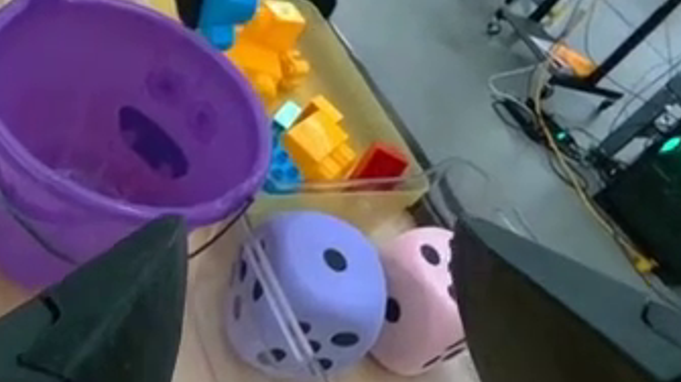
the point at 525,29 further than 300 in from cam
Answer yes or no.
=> No
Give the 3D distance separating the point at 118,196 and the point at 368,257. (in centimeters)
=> 17.6 cm
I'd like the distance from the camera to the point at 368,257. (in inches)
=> 17.4 in
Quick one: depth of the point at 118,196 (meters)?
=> 0.448 m
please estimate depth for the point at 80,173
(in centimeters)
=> 44.1 cm
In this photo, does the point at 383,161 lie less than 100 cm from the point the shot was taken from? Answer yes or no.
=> Yes
